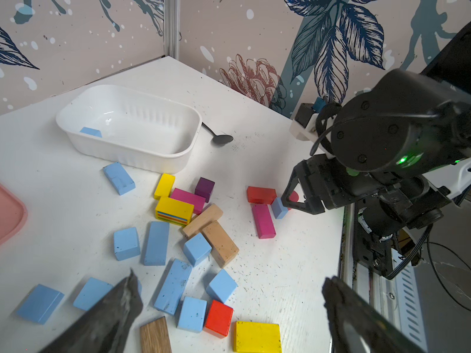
Query: Which side of the image centre has room free of the white ribbed plastic tub at (149, 128), right or left?
1. right 2. left
Result: 1
Query: If the left arm grips the white ribbed plastic tub at (149, 128) across its width and the right arm grips the red block at (217, 322) the same way, which arm's gripper is open wider, right arm or left arm?
1. left arm 2. right arm
Result: 1
Query: A tally swapped the sizes of the two items. Which item, the red block at (217, 322) or the white ribbed plastic tub at (149, 128), did it record as the small one?
1. the white ribbed plastic tub 2. the red block
Result: 1
